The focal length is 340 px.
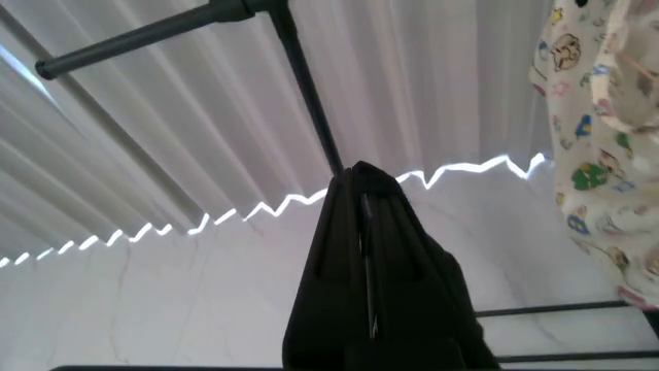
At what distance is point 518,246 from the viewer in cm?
122.3

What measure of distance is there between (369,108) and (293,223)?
664 millimetres

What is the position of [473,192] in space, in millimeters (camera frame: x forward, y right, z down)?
(1412, 624, 22)

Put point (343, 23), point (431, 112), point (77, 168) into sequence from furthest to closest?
point (77, 168) > point (431, 112) > point (343, 23)

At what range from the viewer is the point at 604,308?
1.026 metres

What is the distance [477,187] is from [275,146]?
0.867 m

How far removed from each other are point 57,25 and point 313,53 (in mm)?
789

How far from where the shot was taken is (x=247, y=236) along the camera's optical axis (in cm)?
162.7

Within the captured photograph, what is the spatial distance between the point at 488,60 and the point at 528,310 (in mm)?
822

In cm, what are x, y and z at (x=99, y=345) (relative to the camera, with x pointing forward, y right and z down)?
(146.3, -99.8, 70.0)

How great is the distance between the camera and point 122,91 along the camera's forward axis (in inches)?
46.47

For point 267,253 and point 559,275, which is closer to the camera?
point 559,275

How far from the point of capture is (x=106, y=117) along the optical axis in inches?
51.05

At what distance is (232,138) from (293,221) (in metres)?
0.490

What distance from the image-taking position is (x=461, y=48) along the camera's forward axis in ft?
3.413

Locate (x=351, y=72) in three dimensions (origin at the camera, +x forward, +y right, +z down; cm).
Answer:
(111.5, 8.6, -38.2)

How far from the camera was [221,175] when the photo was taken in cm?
150.1

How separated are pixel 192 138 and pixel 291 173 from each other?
1.423 feet

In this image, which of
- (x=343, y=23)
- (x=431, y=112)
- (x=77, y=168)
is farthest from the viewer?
(x=77, y=168)

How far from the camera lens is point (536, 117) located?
1.212 meters

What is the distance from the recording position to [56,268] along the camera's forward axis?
1877mm

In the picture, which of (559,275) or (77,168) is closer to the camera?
(559,275)

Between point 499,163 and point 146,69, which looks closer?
point 146,69
